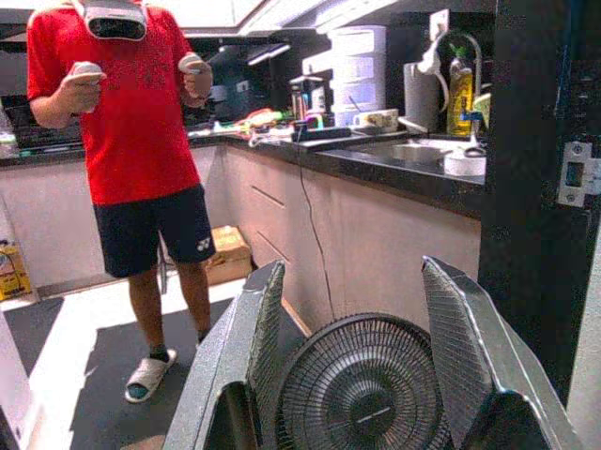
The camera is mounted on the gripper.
Q: How much distance separates the camera from point (148, 89) in centimetres? Roughly is fine.
A: 109 centimetres
Q: From the camera, how far is point (33, 61) in centimetres? Roughly is fine.
A: 102 centimetres
Q: Give an estimate of the distance between point (370, 328) and point (557, 31). Measure in centimetres. Roughly is fine.
A: 49 centimetres
